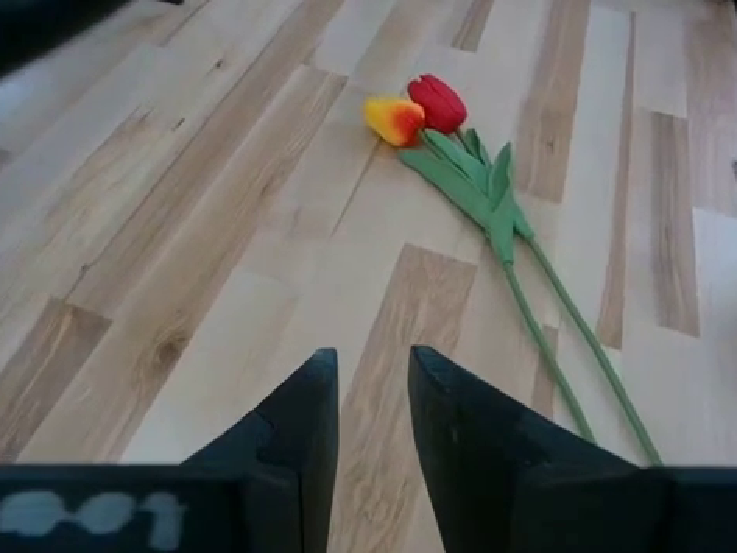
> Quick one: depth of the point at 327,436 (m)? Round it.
Around 0.07 meters.
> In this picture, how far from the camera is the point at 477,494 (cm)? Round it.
7 centimeters, roughly.
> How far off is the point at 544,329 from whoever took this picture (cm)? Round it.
29 centimeters or so.
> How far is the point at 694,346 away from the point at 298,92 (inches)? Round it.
About 12 inches.
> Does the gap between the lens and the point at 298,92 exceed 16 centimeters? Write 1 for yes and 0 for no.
1
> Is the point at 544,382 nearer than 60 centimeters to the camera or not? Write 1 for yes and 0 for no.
1
